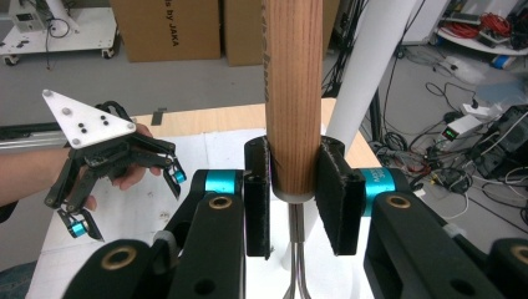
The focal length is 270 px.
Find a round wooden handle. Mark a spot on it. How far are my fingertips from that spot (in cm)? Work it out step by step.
Where the fingertips would meet: at (285, 165), depth ≈ 11.2 cm
Round wooden handle: at (292, 16), depth ≈ 7.8 cm
Ahead = object depth - fingertip depth = 7.8 - 11.2 = -3.4 cm
Right of the fingertips ≈ -0.1 cm
Down from the fingertips ≈ -4.5 cm
Distance = √(ahead² + right² + down²) = √((-3.4)² + (-0.1)² + (-4.5)²) = 5.6 cm
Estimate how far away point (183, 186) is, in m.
0.469
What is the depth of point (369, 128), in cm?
155.0
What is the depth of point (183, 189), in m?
0.463
